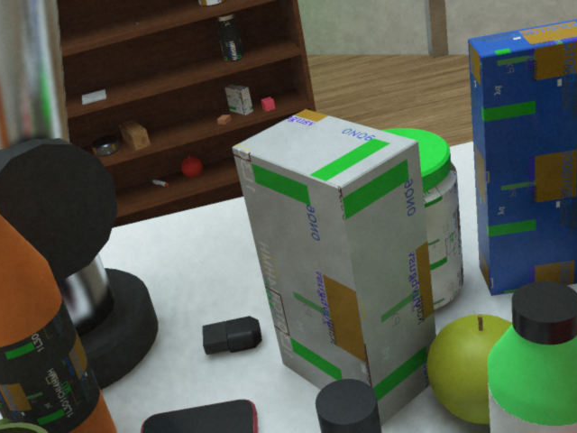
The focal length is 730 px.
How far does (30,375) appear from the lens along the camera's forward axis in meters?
0.412

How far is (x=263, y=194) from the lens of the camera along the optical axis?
428mm

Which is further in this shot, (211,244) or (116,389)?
(211,244)

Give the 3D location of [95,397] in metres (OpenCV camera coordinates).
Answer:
(-0.121, 0.113, 0.455)

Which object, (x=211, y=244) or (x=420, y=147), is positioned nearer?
(x=420, y=147)

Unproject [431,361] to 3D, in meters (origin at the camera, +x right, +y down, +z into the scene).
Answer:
(0.084, 0.086, 0.437)

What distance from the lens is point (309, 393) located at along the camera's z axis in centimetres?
49.0

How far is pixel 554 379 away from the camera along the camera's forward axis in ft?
1.097

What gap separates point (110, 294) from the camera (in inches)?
21.73

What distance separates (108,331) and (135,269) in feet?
0.447

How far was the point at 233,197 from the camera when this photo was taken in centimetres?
256.0

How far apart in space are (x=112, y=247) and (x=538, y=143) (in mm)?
404

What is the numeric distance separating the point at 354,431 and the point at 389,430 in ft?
0.253

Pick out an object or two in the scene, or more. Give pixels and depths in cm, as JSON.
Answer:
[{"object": "bottle", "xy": [4, 296], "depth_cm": 38.9}, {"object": "box", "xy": [544, 150], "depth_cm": 48.3}, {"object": "plug", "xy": [232, 336], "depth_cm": 53.1}]

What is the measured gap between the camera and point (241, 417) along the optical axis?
471 millimetres

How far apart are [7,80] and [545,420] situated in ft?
1.162

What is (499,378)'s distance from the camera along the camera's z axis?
35.1 centimetres

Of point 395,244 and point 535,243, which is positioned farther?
point 535,243
